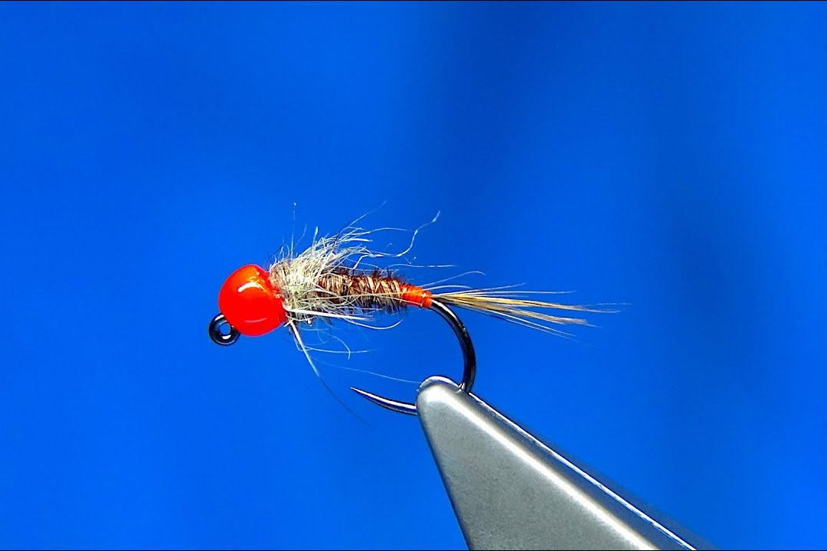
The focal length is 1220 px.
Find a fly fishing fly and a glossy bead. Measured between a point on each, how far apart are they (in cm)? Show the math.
Fly fishing fly: at (365, 297), depth ≈ 5.8 cm
Glossy bead: at (251, 302), depth ≈ 5.7 cm
Difference in the image plane ≈ 0.5 cm
Depth difference = 5.8 − 5.7 = 0.1 cm
Distance = √(difference in the image plane² + depth difference²) = √(0.5² + 0.1²) = 0.5 cm
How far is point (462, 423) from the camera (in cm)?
5.0
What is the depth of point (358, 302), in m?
0.059
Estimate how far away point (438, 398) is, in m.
0.051
